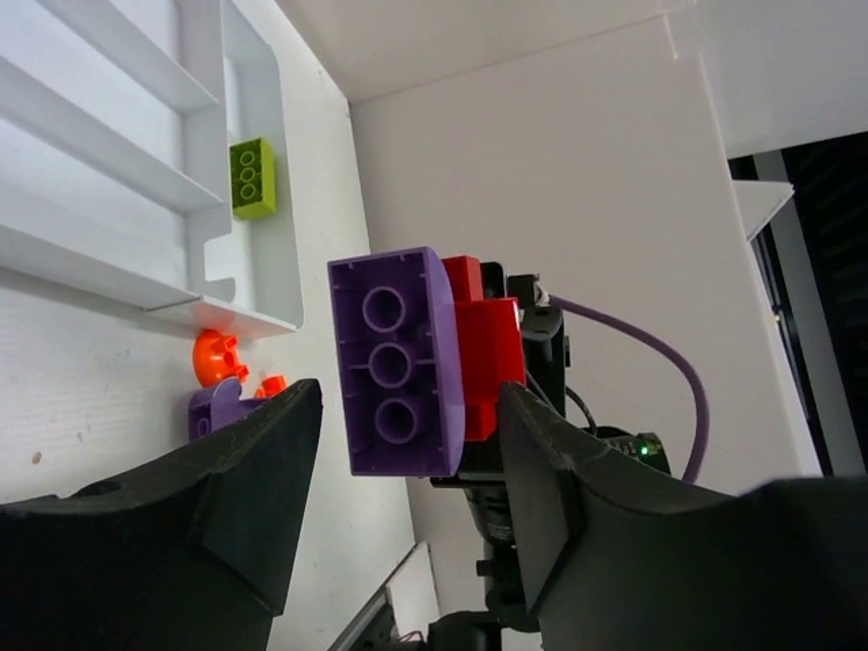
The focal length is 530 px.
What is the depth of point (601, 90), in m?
0.814
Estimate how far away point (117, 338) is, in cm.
30.0
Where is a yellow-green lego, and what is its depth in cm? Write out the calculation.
Position in the image: (251, 159)
Edges: (251, 140), (255, 217)
Size in pixels = √((255 - 251)² + (217 - 140)²) = 77 px
True size ≈ 6.8 cm
Depth = focal length · true size / size in pixels = 530 · 6.8 / 77 = 46.8 cm
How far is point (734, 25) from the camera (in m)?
0.877
